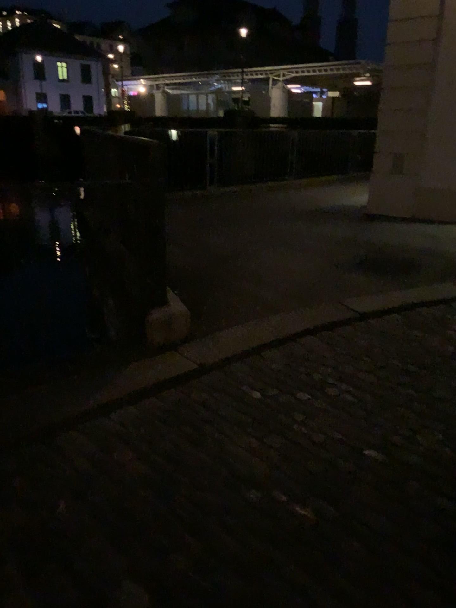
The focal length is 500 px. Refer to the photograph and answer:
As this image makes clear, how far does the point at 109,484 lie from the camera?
197cm

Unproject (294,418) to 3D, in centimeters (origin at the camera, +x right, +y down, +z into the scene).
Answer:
(33, 59, 244)

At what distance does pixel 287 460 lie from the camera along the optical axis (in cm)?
211

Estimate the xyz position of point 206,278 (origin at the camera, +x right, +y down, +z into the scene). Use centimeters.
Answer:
(-18, -17, 436)

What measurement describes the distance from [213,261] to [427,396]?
8.80 feet

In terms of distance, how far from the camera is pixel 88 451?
219 centimetres

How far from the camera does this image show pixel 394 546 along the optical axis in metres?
1.65

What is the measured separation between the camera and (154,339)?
316cm

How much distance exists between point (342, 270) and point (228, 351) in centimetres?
192

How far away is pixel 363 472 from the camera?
2021mm

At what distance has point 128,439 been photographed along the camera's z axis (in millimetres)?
2279

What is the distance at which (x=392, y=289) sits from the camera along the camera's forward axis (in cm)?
418

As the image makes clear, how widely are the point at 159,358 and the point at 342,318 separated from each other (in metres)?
1.40

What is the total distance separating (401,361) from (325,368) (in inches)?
18.4

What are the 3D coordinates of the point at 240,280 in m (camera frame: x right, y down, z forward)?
(0.11, -0.15, 4.32)

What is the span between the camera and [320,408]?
2.52 meters

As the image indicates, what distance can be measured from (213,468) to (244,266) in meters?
2.83
